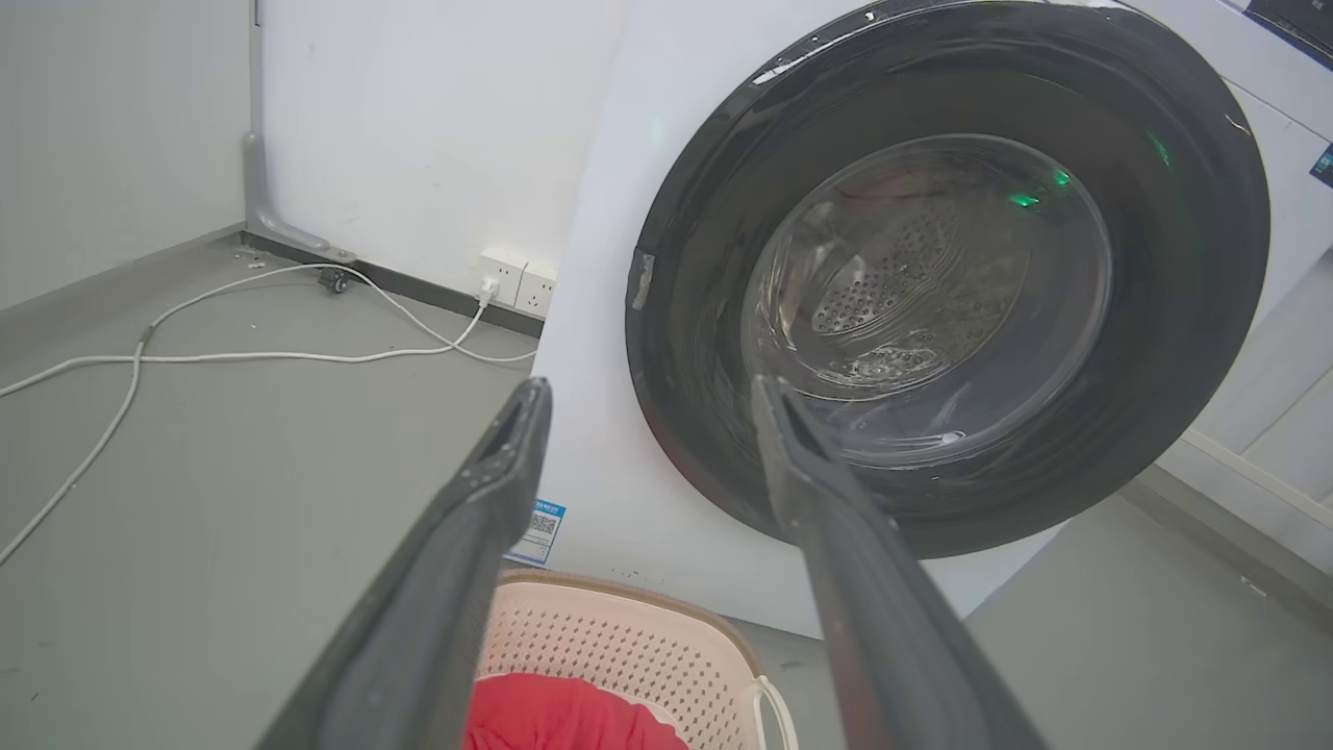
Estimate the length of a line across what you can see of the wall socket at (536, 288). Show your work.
Actual span ≈ 12.2 cm
Edges: (528, 314), (544, 265)
Span in pixels = sqrt((544 - 528)^2 + (314 - 265)^2) = 52 px
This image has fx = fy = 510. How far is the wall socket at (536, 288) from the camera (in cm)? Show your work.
Distance from the camera = focal length * actual span / span in pixels = 510 * 12.2 / 52 = 119.7 cm
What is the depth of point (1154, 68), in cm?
31.8
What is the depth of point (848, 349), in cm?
51.2
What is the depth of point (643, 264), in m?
0.397
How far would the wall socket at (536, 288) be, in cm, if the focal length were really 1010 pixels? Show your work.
Distance from the camera = focal length * actual span / span in pixels = 1010 * 12.2 / 52 = 237.0 cm
